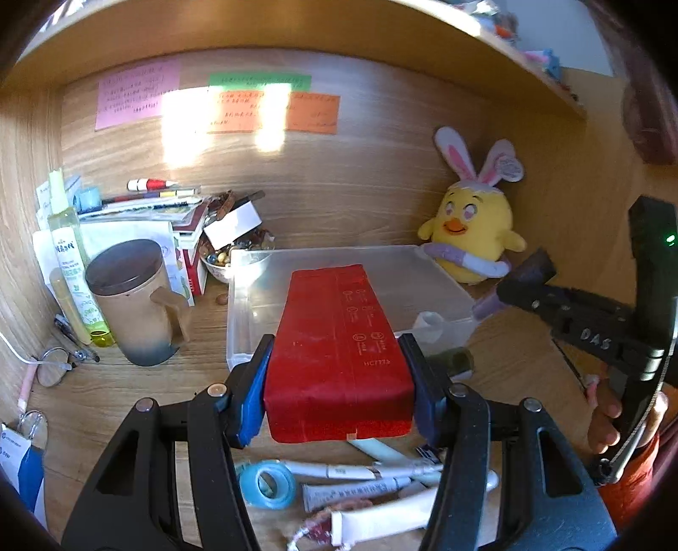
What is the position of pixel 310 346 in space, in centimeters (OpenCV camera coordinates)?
(-1.2, 3.0, 10.5)

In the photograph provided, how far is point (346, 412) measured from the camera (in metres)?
0.080

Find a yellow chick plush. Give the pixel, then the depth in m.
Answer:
[474,229], 0.365 m

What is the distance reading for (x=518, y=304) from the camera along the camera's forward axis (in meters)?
0.162

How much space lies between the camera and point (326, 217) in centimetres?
42.8

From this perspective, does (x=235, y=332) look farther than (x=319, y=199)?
No

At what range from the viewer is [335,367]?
3.66 inches

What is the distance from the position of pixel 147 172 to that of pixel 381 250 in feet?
1.212

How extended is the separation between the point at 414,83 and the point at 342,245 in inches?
12.54

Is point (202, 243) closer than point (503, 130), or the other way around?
point (202, 243)

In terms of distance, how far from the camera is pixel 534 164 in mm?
326

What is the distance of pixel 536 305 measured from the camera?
143mm

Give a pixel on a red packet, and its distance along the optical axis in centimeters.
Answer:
(339,340), 10.9 centimeters

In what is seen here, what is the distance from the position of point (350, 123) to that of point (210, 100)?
21.3 centimetres

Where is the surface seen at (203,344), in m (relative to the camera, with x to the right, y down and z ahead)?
(-0.156, 0.081, 0.263)

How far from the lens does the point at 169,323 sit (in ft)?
0.720

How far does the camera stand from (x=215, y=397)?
0.068m

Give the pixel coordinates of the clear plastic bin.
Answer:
(250, 321)

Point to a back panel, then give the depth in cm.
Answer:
(361, 190), 42.2 cm

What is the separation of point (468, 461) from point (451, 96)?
1.674 ft

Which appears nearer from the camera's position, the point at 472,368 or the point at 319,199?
the point at 472,368
